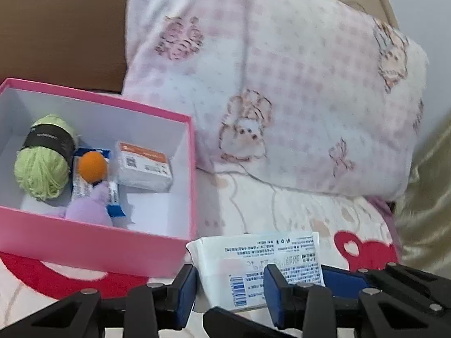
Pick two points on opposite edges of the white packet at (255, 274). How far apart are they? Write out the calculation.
True size ≈ 3.7 cm
Edges: (252, 235), (259, 307)
Size in the image = sqrt((259 - 252)^2 + (307 - 235)^2) = 72 px
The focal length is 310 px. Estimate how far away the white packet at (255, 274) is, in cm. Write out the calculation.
Depth = focal length * true size / size in the image = 310 * 3.7 / 72 = 15.9 cm
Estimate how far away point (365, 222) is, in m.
0.611
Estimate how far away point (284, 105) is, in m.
0.490
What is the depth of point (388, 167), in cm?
59.5
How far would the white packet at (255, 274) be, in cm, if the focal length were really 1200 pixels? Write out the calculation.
Depth = focal length * true size / size in the image = 1200 * 3.7 / 72 = 61.7 cm
